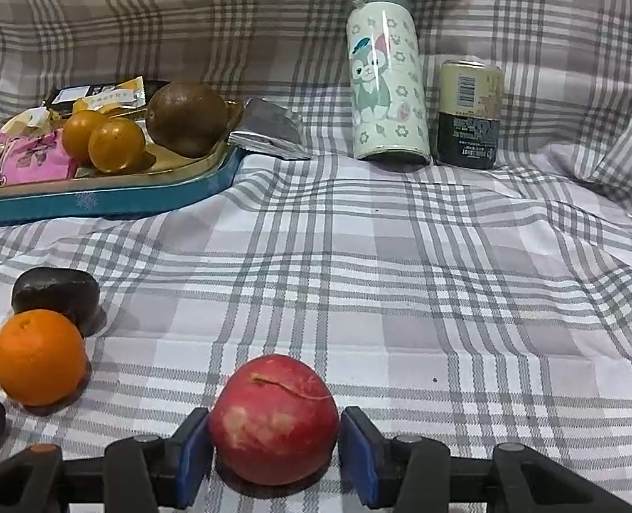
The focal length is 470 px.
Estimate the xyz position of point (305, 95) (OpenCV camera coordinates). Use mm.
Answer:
(-8, -164, 458)

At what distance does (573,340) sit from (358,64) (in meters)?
0.281

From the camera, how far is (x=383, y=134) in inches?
14.09

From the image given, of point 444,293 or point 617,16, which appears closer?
point 444,293

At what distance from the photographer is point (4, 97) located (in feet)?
1.423

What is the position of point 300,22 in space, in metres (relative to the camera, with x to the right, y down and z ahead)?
(-0.011, -0.234, 0.428)

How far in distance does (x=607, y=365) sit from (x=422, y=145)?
8.96 inches

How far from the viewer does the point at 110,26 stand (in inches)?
16.21

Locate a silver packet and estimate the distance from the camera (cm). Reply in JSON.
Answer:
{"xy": [270, 129], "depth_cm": 37.4}

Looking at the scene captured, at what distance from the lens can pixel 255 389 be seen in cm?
12.4

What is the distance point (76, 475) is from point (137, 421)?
0.090 m

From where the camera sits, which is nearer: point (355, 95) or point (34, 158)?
point (34, 158)

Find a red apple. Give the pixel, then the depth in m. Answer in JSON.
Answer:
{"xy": [274, 419], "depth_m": 0.118}

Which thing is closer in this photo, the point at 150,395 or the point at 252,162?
the point at 150,395

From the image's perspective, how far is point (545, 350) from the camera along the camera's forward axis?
200mm

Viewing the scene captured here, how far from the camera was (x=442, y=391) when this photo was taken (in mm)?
179

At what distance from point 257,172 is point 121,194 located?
0.319 feet

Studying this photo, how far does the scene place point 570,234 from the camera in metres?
0.288

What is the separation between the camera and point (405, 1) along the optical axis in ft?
1.278
